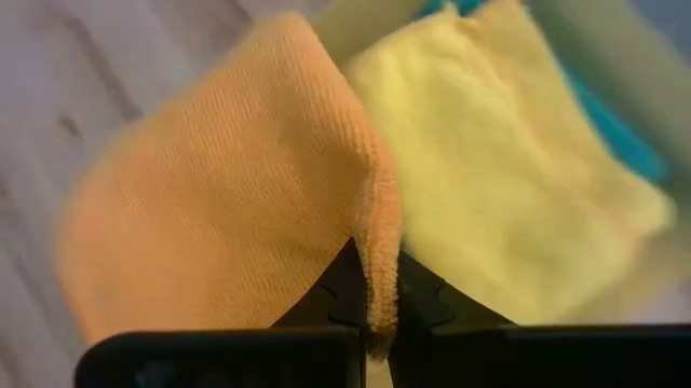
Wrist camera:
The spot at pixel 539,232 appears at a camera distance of 165mm.
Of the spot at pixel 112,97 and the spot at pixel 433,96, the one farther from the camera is the spot at pixel 112,97.
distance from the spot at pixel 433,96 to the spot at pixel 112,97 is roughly 219mm
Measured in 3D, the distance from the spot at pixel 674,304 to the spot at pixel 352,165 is 224mm.
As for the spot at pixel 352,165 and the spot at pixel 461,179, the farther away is the spot at pixel 461,179.
